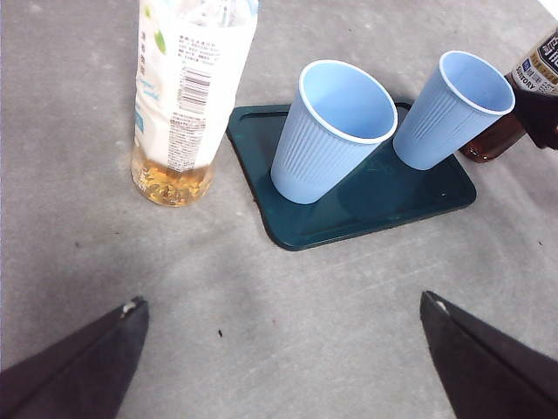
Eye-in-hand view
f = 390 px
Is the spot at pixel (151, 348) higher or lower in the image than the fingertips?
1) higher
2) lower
2) lower
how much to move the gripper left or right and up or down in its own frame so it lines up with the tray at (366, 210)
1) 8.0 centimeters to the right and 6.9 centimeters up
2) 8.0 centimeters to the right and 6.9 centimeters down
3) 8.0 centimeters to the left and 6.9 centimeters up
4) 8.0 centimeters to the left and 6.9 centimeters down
2) 8.0 centimeters to the right and 6.9 centimeters down
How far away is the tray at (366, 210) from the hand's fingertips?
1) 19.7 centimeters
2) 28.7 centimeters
2) 28.7 centimeters
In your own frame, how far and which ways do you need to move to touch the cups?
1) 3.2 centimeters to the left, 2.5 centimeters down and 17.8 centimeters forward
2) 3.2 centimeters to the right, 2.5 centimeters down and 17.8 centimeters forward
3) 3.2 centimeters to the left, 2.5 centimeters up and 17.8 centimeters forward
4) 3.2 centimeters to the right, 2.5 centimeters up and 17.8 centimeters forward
4) 3.2 centimeters to the right, 2.5 centimeters up and 17.8 centimeters forward
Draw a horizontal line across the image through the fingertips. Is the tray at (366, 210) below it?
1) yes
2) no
2) no
